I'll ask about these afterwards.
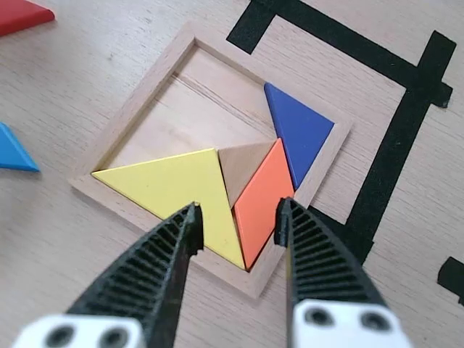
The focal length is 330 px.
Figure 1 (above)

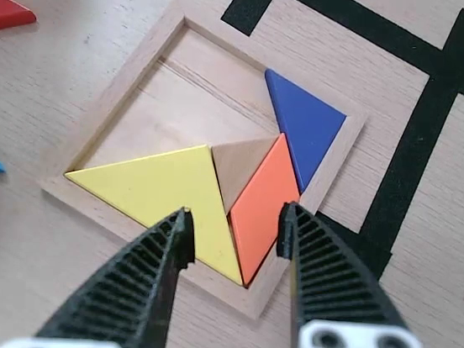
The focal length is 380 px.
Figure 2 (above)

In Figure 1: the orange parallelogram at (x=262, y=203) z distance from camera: 7.2 inches
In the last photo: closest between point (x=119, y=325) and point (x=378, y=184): Point (x=119, y=325)
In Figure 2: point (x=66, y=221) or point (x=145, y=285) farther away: Point (x=66, y=221)
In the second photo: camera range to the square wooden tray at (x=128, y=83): 7.5 inches
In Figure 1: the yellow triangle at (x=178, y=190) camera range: 7.1 inches
